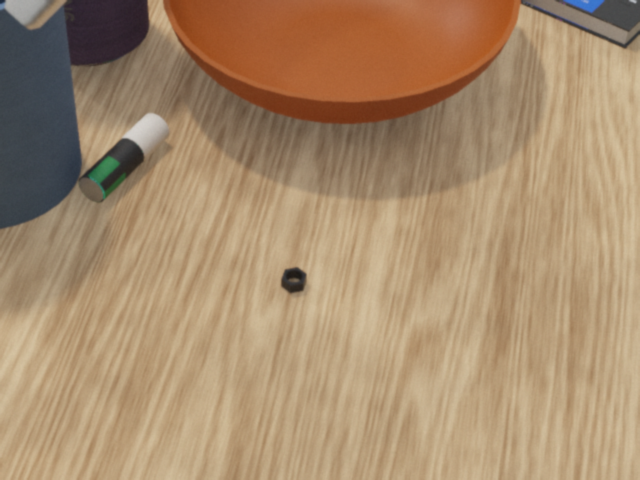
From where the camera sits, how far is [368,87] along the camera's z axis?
694mm

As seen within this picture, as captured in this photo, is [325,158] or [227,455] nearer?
[227,455]

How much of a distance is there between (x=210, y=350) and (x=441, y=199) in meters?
0.13

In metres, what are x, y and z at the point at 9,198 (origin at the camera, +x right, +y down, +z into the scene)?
(-0.131, -0.018, 0.616)

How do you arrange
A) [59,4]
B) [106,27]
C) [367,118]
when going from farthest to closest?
[106,27] > [367,118] > [59,4]

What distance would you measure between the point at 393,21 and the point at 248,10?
73 millimetres

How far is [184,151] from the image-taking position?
0.66 meters

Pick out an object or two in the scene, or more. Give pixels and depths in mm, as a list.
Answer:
- nut (294,275): 609 mm

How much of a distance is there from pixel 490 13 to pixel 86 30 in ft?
0.63

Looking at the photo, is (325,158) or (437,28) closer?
(325,158)

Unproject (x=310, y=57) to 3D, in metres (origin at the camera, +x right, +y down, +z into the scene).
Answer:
(-0.005, -0.089, 0.709)

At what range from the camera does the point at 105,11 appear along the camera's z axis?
67.9 centimetres

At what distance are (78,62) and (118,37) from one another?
0.075 ft

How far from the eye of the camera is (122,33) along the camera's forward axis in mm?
694

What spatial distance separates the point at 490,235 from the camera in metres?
0.63

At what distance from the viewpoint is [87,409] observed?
0.56 metres

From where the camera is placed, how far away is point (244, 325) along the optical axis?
0.59m

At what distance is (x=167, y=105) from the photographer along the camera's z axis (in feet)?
2.25
